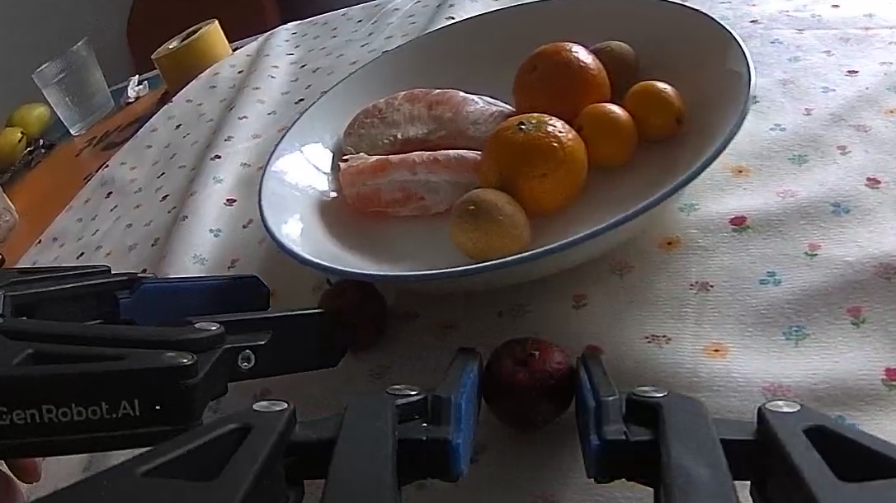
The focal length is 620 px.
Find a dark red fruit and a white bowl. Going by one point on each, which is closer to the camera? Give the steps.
Dark red fruit: pixel (525, 373), depth ~ 12.7 cm
White bowl: pixel (681, 46), depth ~ 26.1 cm
Depths: 12.7 < 26.1
Closer: dark red fruit
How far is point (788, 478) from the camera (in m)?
0.070
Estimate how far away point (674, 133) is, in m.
0.235
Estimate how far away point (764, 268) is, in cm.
18.9
